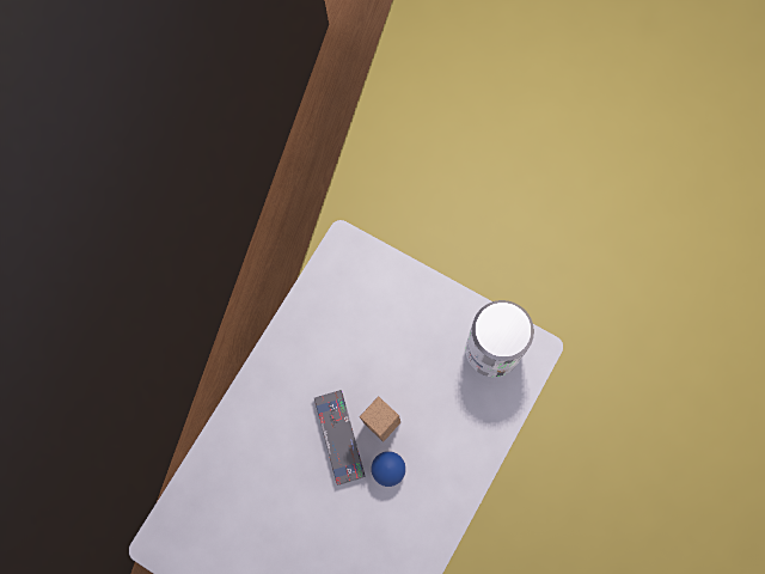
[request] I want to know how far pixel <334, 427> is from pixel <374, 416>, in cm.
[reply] 9.0 centimetres
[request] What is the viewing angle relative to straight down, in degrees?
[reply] 15°
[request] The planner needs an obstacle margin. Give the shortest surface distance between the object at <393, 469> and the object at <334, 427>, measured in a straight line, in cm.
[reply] 1.0 centimetres
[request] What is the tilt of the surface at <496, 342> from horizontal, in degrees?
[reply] 0°
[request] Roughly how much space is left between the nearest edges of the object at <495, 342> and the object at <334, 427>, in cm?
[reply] 15.5 centimetres
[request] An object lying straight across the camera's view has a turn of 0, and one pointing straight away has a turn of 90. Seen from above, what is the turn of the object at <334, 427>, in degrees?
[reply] 74°
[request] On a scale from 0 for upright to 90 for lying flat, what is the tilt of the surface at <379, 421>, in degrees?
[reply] 90°
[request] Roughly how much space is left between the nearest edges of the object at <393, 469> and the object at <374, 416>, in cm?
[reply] 1.2 centimetres
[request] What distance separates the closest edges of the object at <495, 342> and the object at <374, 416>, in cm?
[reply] 10.7 centimetres
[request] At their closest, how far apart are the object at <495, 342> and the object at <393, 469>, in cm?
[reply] 13.5 centimetres
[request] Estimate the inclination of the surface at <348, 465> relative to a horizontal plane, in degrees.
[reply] 0°
